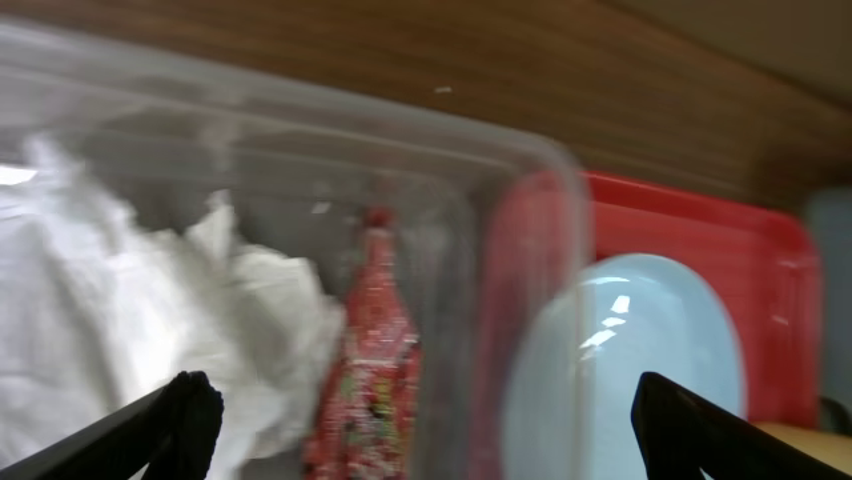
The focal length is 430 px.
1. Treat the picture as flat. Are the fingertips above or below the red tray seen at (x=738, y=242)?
below
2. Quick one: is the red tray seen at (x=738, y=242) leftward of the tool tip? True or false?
false
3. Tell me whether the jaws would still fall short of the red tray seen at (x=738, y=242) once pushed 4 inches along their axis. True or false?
true
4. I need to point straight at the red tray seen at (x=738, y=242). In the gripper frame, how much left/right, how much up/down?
8.9 inches to the right, 2.6 inches down
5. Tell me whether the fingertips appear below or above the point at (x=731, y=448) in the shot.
above
